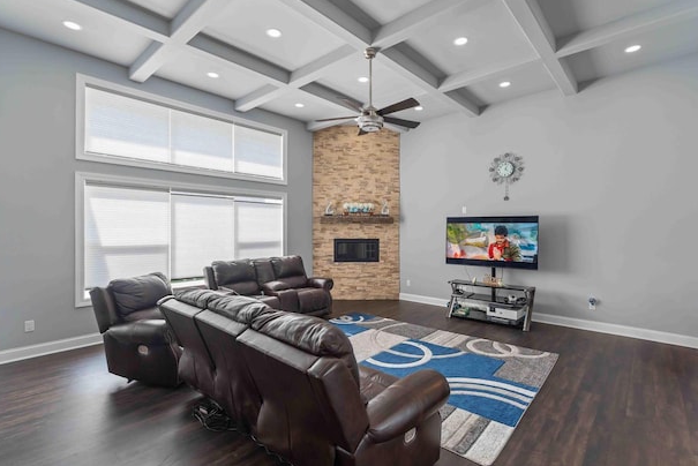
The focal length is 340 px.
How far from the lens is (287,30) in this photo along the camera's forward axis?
3747mm

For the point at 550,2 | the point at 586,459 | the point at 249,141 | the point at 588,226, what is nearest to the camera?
the point at 586,459

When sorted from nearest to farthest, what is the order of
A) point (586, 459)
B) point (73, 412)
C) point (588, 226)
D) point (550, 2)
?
point (586, 459), point (73, 412), point (550, 2), point (588, 226)

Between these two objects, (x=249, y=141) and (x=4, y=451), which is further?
(x=249, y=141)

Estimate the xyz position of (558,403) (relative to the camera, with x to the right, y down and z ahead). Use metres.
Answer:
(1.73, 1.40, 2.75)

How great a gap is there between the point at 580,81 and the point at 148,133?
6.23 metres

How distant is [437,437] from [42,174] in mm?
4894

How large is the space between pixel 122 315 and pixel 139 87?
319 cm

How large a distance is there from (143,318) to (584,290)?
560 cm

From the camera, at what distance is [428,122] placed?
21.7ft

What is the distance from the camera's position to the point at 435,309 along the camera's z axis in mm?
6013

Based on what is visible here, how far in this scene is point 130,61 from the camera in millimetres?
4496

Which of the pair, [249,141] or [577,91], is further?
[249,141]

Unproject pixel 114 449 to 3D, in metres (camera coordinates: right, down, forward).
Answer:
(-1.50, 1.39, 2.22)

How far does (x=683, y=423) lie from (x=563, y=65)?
390 cm

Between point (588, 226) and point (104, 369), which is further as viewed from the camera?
point (588, 226)

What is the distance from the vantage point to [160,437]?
233cm

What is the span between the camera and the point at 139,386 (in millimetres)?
3092

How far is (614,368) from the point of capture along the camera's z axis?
344cm

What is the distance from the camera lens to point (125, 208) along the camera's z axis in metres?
4.69

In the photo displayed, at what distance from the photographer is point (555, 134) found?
5090 millimetres

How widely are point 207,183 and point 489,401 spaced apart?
4.93 m

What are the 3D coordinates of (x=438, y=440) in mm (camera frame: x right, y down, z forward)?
(532, 1219, 1988)
